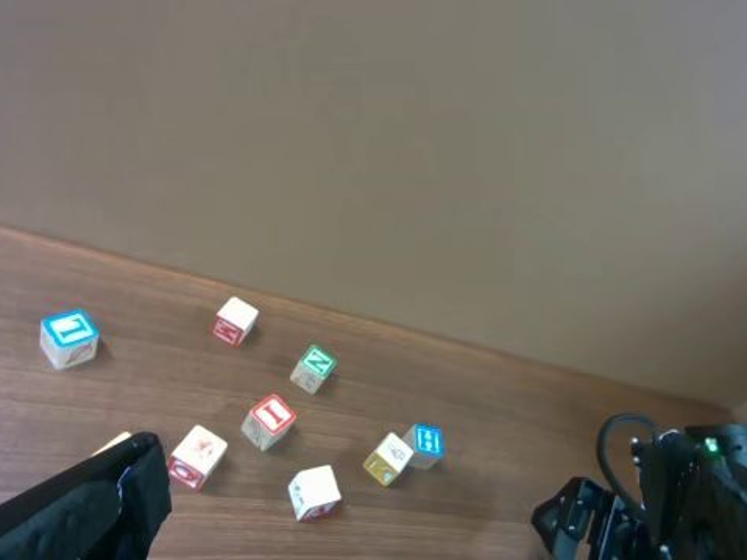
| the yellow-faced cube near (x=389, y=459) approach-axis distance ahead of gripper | 274 mm. |
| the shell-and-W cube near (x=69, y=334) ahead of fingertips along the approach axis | 267 mm. |
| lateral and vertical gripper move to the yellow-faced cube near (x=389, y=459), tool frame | Left: 25 mm and down: 279 mm. |
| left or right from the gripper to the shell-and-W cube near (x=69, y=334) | Left. |
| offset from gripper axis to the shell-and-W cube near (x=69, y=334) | Left: 276 mm and down: 141 mm. |
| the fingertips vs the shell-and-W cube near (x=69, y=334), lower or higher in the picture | Lower. |
